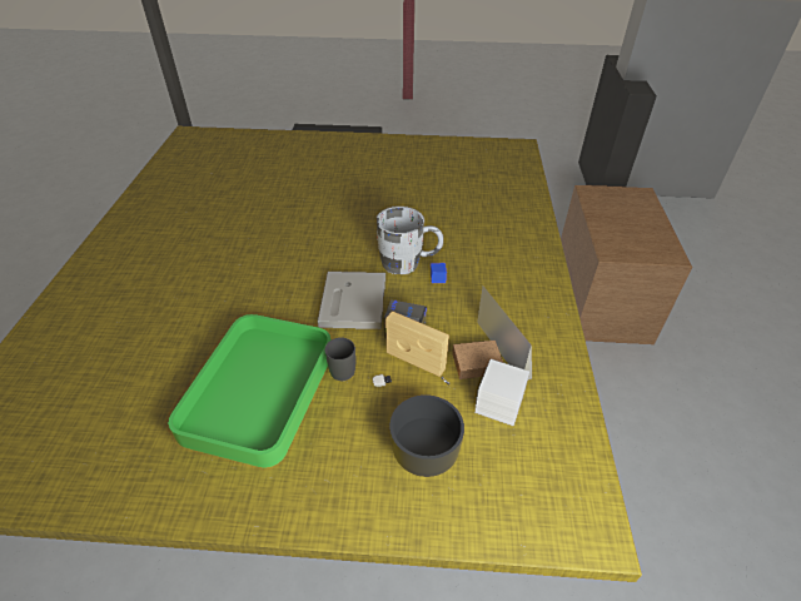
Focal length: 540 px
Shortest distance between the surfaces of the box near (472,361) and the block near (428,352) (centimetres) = 2
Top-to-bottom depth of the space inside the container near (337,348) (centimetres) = 5
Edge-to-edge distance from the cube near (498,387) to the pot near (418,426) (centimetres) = 5
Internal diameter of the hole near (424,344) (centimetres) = 3
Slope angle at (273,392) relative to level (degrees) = 0
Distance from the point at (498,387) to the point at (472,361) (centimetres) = 9
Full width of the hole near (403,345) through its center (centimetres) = 3
